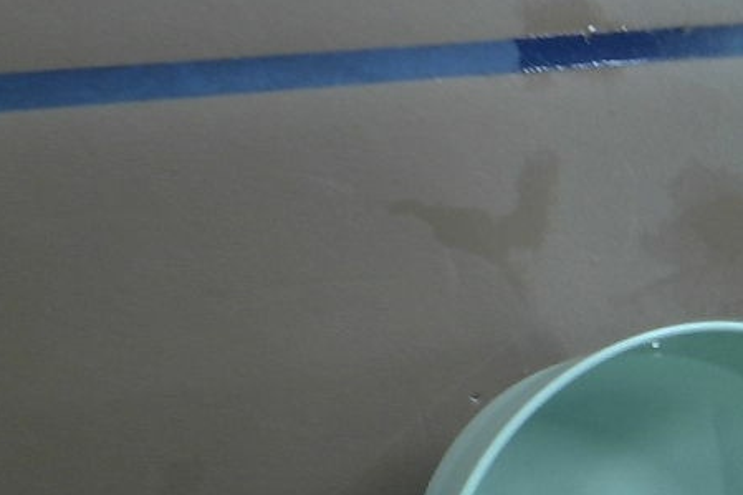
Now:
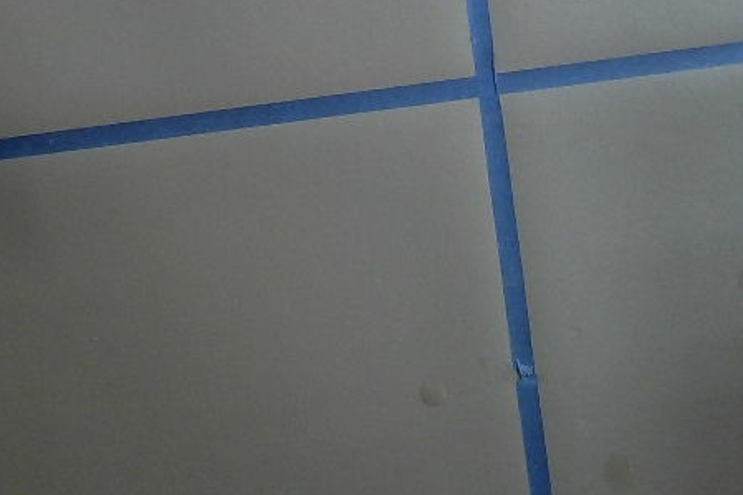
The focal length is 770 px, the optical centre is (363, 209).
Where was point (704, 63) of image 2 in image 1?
[119, 95]
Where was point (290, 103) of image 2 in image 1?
out of view
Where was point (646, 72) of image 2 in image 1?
[8, 105]
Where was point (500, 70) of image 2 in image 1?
out of view
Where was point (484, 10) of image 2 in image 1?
out of view
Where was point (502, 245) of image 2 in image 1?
out of view
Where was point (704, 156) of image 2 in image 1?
[112, 261]
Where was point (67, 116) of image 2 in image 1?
out of view
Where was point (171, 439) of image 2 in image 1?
out of view
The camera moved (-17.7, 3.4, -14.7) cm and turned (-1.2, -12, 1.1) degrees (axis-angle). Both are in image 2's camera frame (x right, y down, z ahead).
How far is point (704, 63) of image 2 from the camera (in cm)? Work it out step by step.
Match in image 1: (119, 95)
Lens distortion: small
Without the rotation = (119, 95) rotated by (1.2, 12, -1.1) degrees = (285, 87)
Shift in x = 285 − 704 = -419 px
Pixels from centre = 285 − 363 = -78 px
Depth = (focal length × move right − pixels from centre × move ahead) ÷ shift = (770 × (-17.7) − (-78) × (-14.7)) ÷ (-419) = (-13629 − 1146.6) ÷ (-419) = -14775.6 ÷ (-419) = 35.3 cm
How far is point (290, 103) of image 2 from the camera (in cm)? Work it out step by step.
Match in image 1: out of view, so can't triangulate
Depth ≈ 35.3 cm
